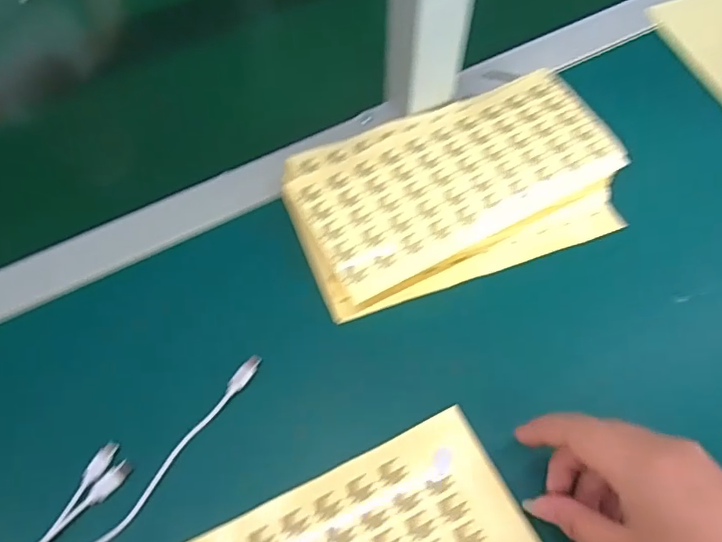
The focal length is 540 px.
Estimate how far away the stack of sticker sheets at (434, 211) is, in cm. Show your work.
Edge pixels: (303, 250), (620, 141)
Real size ≈ 24.7 cm
Size in pixels = √((620 − 303)² + (250 − 141)²) = 335 px
Distance = focal length × real size ÷ size in pixels = 540 × 24.7 ÷ 335 = 39.8 cm
